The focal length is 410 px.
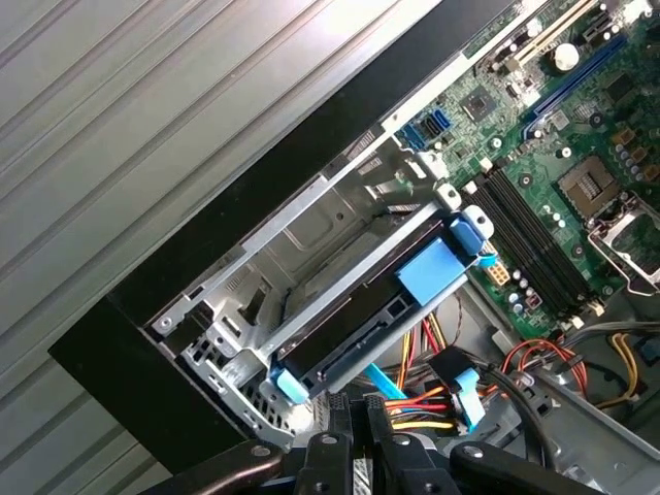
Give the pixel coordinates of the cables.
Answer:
(433, 392)

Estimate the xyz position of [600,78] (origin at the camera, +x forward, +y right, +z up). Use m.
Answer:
(0.319, 0.215, 0.138)

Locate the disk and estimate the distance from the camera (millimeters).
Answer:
(351,320), 190 millimeters

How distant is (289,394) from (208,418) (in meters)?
0.035

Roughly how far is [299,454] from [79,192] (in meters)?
0.307

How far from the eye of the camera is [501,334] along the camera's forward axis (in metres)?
0.342

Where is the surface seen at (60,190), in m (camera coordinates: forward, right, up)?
(0.322, -0.216, 0.050)

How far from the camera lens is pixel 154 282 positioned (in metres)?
0.162

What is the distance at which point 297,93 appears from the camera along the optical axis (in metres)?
0.327

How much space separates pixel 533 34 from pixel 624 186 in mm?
143

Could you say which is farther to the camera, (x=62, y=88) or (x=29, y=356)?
(x=29, y=356)

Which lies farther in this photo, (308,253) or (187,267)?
(308,253)

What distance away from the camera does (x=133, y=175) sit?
1.066 ft

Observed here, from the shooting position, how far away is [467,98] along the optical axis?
31.4 centimetres

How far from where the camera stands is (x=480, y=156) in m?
0.321

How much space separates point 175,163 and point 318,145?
0.206 m

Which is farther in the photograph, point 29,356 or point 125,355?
point 29,356

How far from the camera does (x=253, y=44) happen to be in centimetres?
32.0

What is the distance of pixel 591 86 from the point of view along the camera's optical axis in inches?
12.58
